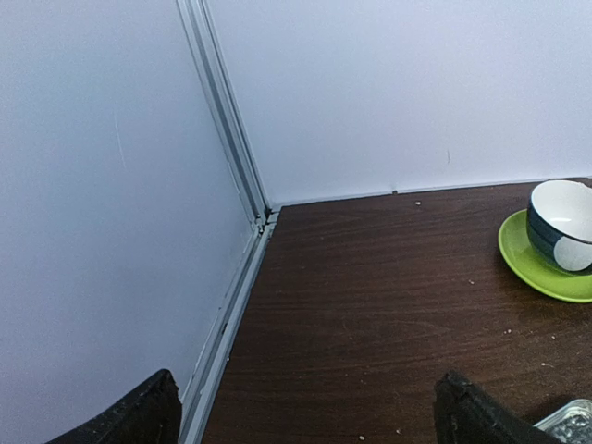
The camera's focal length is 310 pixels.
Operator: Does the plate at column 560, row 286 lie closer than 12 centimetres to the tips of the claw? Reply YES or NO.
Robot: NO
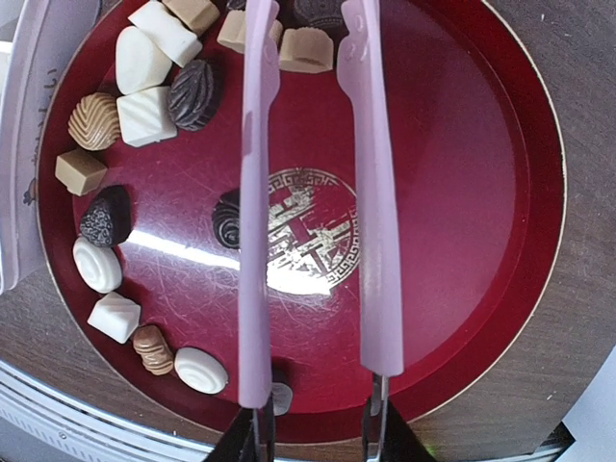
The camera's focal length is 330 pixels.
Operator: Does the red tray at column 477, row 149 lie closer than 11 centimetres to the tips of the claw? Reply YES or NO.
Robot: NO
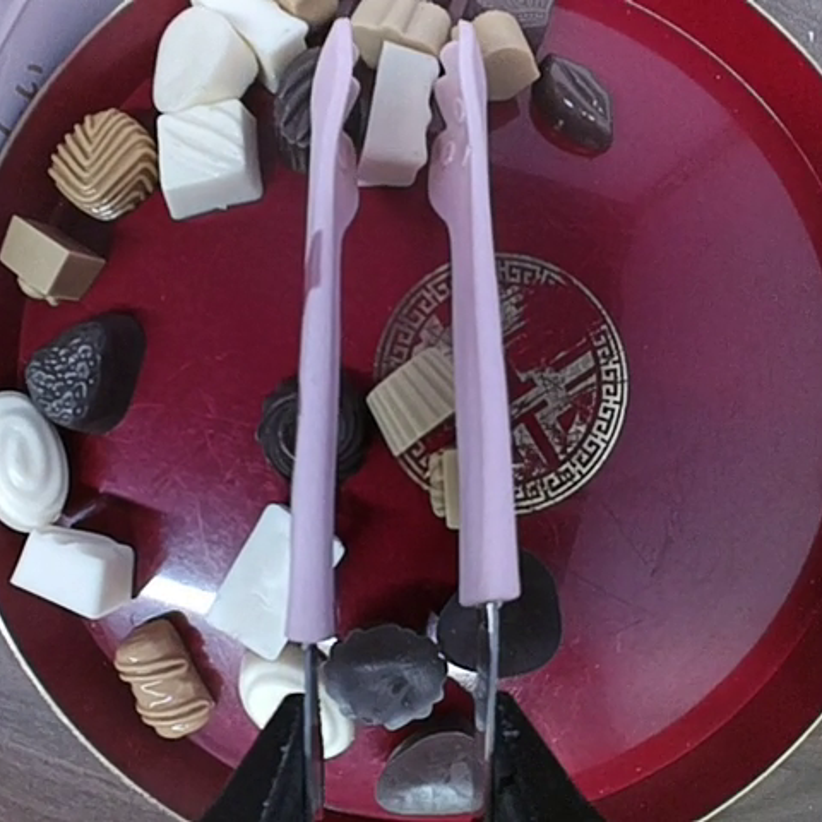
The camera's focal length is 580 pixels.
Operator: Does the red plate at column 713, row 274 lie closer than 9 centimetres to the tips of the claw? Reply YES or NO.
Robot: NO
